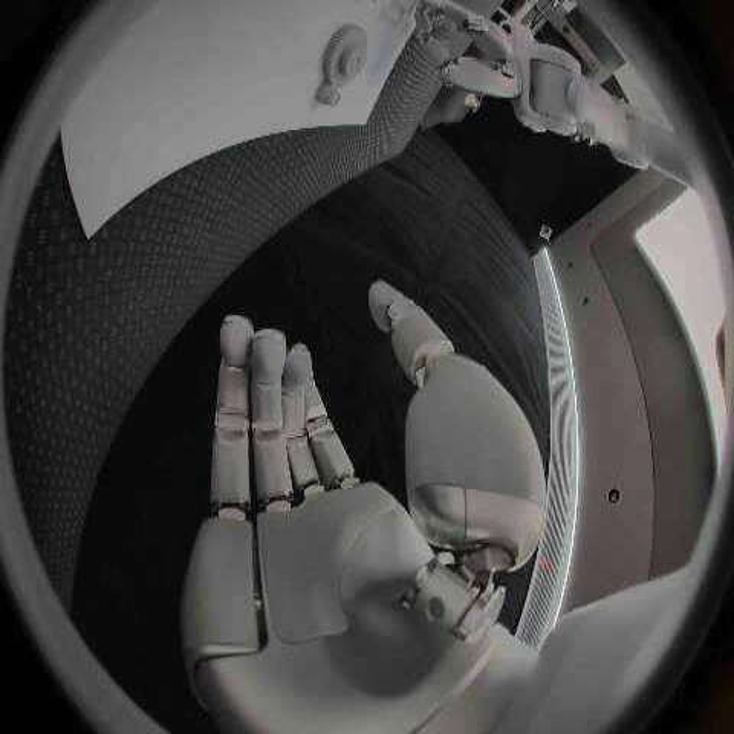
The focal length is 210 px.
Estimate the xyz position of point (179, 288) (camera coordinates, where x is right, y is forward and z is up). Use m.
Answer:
(-0.186, 0.158, 0.065)

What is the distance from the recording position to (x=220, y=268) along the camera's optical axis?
204 mm

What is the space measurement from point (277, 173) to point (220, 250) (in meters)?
0.097

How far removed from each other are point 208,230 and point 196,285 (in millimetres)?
54

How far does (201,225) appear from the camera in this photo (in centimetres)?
14.4

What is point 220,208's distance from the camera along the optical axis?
15.3cm

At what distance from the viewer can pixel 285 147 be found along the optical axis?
0.171m

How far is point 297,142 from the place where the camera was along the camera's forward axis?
180 mm

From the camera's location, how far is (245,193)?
17.0 centimetres

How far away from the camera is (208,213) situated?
144 millimetres

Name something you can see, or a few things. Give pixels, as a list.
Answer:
- board (199,109)

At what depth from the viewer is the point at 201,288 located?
18.9 cm

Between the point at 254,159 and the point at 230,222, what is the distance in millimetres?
60

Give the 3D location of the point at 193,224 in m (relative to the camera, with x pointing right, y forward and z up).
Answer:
(-0.153, 0.134, 0.104)

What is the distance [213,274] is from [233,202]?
0.237 ft
